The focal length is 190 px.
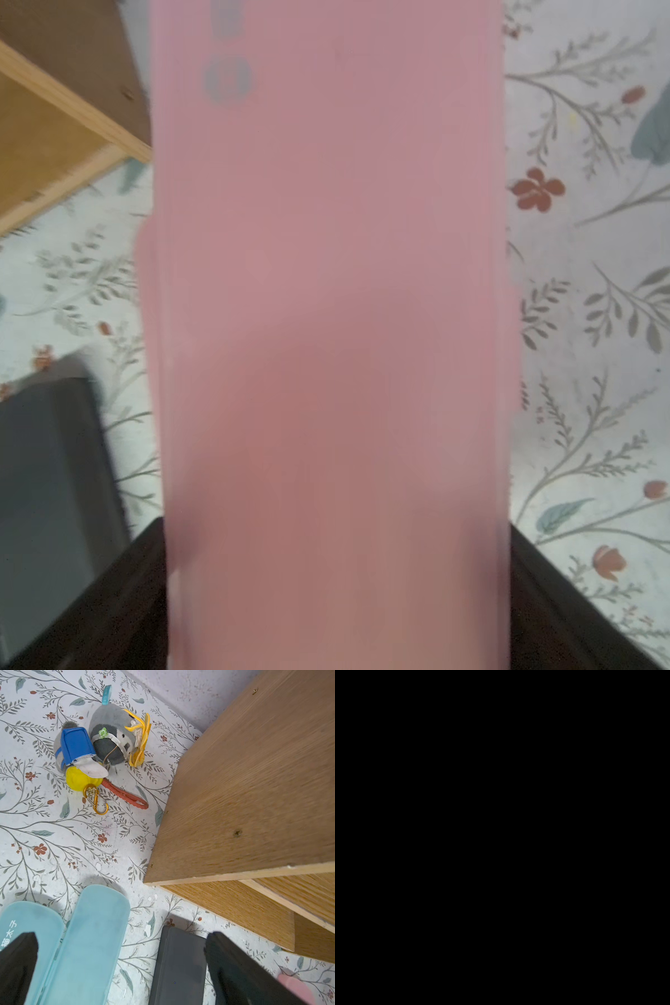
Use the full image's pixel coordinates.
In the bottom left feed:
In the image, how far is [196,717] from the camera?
1.533ft

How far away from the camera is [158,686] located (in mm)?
428

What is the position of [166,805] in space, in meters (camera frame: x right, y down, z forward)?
(-0.006, -0.054, 0.349)

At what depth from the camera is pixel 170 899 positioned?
31.0cm

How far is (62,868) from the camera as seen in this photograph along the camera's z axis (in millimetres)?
234

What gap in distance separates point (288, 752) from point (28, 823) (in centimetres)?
28.8

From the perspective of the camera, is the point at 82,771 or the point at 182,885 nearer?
the point at 82,771

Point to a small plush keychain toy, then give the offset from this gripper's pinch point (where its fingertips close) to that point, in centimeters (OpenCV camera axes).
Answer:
(103, 743), offset (-7.2, -17.8, 16.5)

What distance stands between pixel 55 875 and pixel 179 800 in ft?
0.69

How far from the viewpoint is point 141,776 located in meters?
0.34

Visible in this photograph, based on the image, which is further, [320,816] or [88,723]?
[88,723]

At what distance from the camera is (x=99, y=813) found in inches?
10.83

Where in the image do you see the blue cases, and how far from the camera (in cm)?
[92, 931], 21.8 cm

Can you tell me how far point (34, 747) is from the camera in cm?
25.0

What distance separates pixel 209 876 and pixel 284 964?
331 millimetres

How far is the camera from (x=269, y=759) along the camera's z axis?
0.18 m

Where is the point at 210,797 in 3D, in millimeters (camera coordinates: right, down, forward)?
(47, -43, 233)

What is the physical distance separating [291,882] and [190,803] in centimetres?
13.7

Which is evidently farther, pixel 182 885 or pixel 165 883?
pixel 182 885
